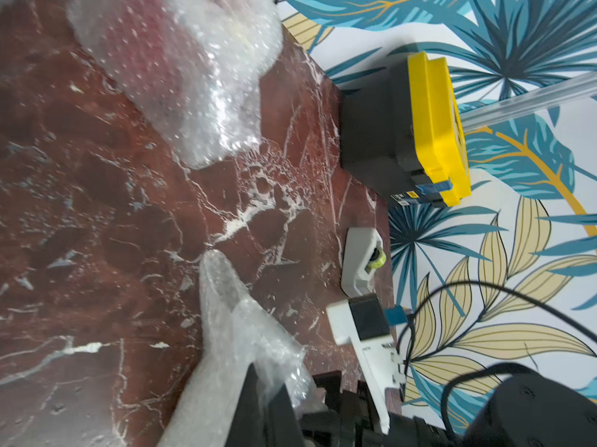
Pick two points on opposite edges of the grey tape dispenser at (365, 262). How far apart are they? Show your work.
Actual span ≈ 7.0 cm
Endpoints: (342, 260), (383, 265)
Span in pixels = √((383 − 342)² + (265 − 260)²) = 41 px
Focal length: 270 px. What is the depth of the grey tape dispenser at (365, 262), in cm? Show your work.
Distance = focal length × actual span ÷ span in pixels = 270 × 7.0 ÷ 41 = 46.1 cm
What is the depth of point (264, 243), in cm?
32.2
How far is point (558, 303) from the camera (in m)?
0.53
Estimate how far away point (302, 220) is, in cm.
39.2
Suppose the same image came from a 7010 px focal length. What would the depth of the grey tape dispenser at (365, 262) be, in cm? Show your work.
Distance = focal length × actual span ÷ span in pixels = 7010 × 7.0 ÷ 41 = 1196.8 cm
